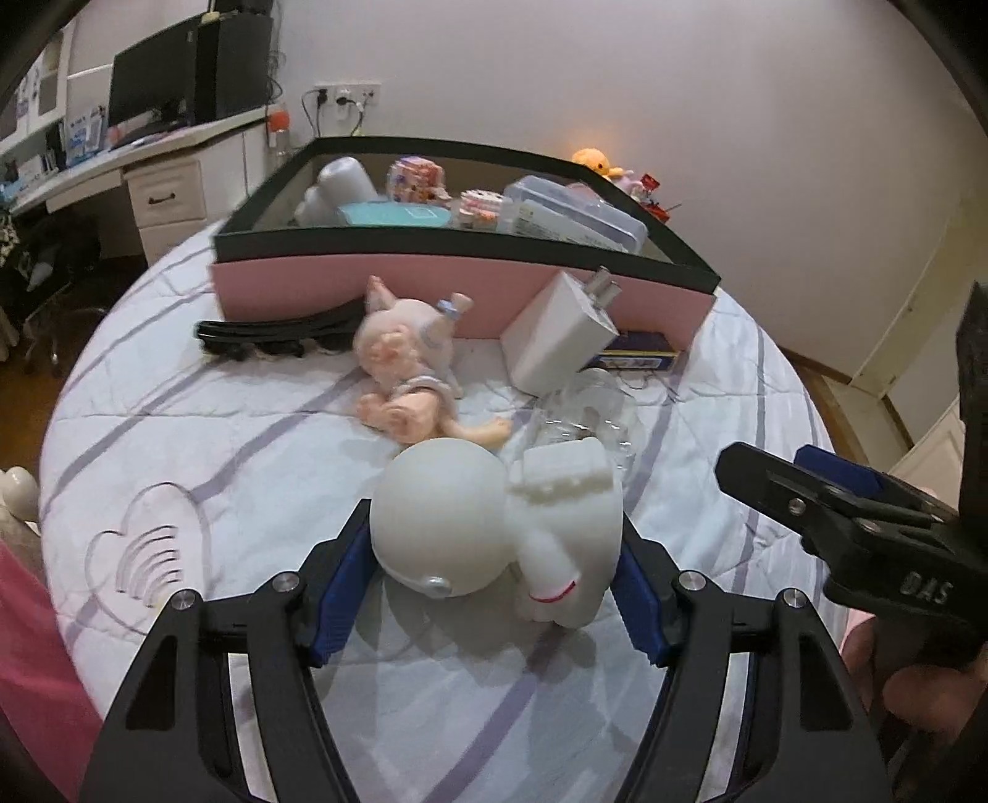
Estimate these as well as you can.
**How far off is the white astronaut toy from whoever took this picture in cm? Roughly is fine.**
9 cm or so.

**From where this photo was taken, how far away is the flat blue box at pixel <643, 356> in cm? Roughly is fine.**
20 cm or so.

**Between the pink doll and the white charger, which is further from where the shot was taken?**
The white charger is farther.

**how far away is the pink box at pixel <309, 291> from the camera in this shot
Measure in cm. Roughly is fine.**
16 cm, roughly.

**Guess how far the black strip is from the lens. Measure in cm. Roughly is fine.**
15 cm, roughly.

